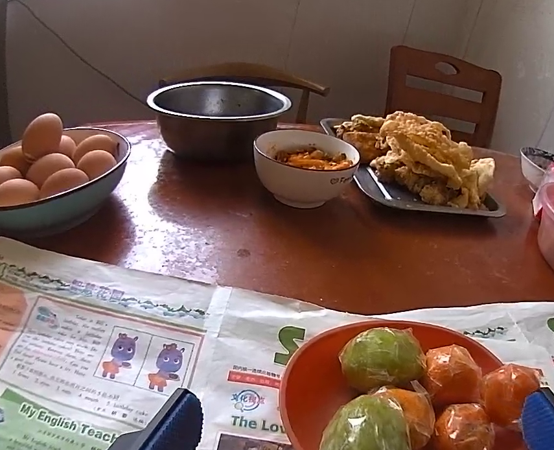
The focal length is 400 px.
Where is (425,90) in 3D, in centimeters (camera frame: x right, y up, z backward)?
(43.8, 43.3, -113.8)

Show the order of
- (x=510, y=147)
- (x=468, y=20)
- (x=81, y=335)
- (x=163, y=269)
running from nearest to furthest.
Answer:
(x=81, y=335) → (x=163, y=269) → (x=510, y=147) → (x=468, y=20)

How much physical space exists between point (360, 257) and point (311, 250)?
4.7cm

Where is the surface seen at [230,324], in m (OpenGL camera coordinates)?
(-0.033, -0.067, -0.270)

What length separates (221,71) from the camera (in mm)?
1147

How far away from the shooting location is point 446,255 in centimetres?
39.1

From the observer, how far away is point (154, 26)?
1.033 meters

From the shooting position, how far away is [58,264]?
0.969 ft

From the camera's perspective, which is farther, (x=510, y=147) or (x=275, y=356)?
(x=510, y=147)

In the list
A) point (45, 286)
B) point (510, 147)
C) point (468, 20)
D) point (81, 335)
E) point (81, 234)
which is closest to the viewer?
point (81, 335)

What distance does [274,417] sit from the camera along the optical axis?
216mm

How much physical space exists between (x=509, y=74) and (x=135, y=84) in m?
1.178

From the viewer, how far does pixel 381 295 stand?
32.6cm

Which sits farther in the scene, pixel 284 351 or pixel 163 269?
pixel 163 269

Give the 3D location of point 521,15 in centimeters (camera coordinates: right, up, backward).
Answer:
(74.7, 74.0, -101.3)

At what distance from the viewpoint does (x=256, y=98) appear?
57.2 cm

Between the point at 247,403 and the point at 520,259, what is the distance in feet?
1.179

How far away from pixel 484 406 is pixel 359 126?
1.542ft

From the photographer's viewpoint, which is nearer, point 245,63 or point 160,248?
point 160,248

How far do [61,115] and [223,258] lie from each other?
102.4cm

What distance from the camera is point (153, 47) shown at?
1066 mm

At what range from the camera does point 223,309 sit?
0.918 ft

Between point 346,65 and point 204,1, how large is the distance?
0.511m
